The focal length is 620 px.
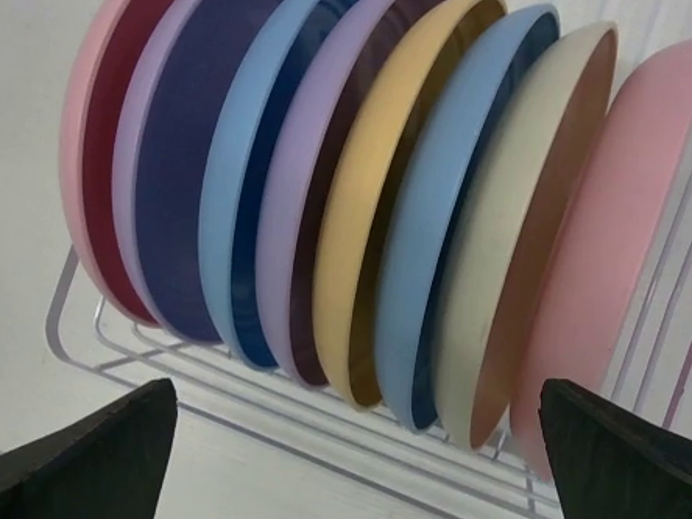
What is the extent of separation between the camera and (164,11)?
0.770 feet

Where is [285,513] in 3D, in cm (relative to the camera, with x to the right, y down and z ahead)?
(-3.9, 16.7, 39.3)

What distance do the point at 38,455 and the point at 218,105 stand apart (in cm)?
16.4

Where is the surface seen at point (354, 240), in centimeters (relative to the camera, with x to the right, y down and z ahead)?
(0.3, -0.6, 20.3)

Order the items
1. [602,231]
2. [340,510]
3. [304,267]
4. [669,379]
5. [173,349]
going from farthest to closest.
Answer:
1. [173,349]
2. [340,510]
3. [669,379]
4. [304,267]
5. [602,231]

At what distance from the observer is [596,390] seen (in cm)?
19.4

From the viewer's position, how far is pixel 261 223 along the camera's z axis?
0.217 m

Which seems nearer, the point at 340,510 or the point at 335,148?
the point at 335,148

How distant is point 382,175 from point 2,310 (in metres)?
0.373

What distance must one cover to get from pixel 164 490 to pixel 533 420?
0.958ft

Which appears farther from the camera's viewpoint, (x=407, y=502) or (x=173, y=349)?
(x=173, y=349)

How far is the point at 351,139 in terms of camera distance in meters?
0.207

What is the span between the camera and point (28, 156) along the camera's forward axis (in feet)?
1.520

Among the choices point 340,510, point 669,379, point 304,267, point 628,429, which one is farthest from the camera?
point 340,510

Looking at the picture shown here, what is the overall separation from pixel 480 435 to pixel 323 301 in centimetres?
8.6

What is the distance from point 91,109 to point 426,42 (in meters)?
0.121

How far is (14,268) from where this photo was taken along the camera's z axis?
17.92 inches

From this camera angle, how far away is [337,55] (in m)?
0.211

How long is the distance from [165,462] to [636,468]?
0.334ft

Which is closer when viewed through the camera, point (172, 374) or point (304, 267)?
point (304, 267)

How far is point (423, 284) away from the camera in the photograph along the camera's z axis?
0.652 feet

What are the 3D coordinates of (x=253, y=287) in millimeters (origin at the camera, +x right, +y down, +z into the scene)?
(-35, 11, 233)

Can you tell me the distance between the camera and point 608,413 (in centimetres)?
11.2
